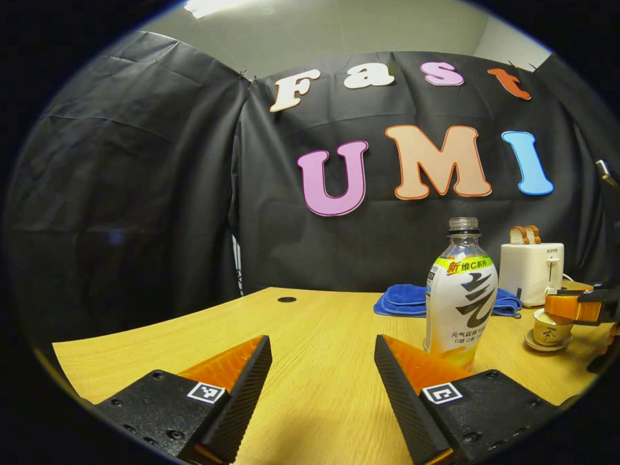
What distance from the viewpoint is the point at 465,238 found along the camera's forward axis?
0.15 metres

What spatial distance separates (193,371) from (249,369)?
0.03 metres

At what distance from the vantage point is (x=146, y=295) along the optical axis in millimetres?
615

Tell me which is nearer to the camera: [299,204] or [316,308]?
[316,308]

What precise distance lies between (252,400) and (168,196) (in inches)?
34.38

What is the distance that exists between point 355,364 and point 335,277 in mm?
615

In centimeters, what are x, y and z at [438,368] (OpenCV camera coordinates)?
(6.8, 8.4, 8.2)

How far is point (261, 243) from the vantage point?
0.95 metres

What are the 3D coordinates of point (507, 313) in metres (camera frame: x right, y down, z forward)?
(0.446, 0.205, 0.314)

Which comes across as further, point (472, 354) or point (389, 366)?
point (472, 354)

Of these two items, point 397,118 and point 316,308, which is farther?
point 397,118

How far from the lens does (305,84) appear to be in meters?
0.99

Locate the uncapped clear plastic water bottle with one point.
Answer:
(461, 293)

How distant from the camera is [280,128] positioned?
3.367 ft

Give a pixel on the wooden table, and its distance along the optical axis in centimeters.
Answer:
(311, 321), 47.6 centimeters

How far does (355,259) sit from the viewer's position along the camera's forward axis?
2.791 feet

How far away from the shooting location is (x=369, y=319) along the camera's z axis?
464mm

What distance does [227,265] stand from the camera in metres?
0.94

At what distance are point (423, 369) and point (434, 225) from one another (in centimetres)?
75.8
